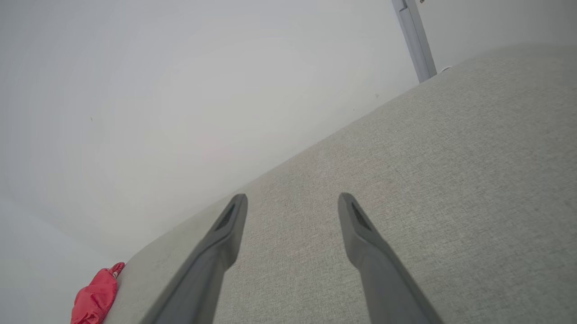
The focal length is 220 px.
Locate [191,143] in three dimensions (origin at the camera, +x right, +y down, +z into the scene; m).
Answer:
(-0.268, -0.051, 0.624)

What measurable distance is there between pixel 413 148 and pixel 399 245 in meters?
0.130

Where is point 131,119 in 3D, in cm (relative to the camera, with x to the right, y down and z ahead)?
(-41.1, -11.2, 58.5)

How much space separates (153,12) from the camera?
1.519 feet

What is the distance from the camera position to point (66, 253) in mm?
845

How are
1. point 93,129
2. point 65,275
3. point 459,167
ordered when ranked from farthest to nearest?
1. point 65,275
2. point 93,129
3. point 459,167

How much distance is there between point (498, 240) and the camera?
0.160 m

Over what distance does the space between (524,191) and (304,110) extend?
18.33 inches

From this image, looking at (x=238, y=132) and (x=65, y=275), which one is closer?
(x=238, y=132)

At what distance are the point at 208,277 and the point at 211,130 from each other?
1.900 ft

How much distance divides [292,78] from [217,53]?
0.599 ft

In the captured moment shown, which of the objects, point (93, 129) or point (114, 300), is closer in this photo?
point (114, 300)

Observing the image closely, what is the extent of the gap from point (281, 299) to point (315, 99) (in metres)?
0.461

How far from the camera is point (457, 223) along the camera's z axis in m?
0.184

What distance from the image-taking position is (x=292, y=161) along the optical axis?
0.443m

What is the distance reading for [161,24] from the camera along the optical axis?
1.556ft

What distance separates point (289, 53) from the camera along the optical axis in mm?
512

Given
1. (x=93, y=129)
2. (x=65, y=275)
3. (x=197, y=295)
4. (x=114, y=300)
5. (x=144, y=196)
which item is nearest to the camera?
(x=197, y=295)

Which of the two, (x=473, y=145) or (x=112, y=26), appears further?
(x=112, y=26)

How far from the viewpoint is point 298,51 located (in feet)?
1.675

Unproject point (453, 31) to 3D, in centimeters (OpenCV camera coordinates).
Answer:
(39.8, -31.4, 52.1)

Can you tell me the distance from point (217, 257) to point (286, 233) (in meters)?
0.222

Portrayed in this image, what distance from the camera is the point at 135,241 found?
32.91 inches
